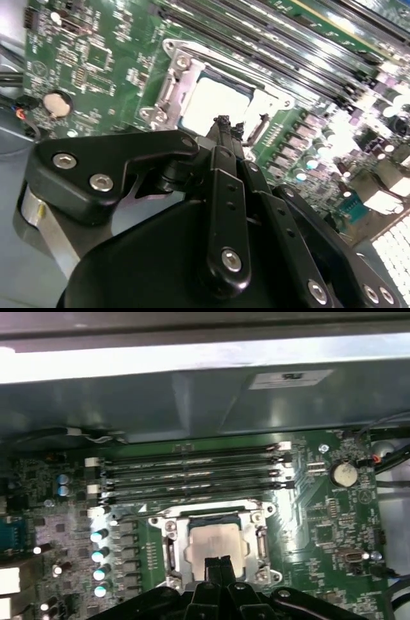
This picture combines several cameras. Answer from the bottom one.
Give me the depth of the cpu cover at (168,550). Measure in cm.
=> Close to 20.0 cm.
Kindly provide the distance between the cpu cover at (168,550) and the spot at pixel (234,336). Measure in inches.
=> The distance is about 6.8 in.
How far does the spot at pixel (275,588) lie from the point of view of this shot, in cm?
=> I'd say 20.6 cm.
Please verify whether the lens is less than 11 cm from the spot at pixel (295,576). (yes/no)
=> No.
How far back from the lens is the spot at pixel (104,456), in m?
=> Its depth is about 0.204 m.
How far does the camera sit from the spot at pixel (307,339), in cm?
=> 6.3 cm or so.
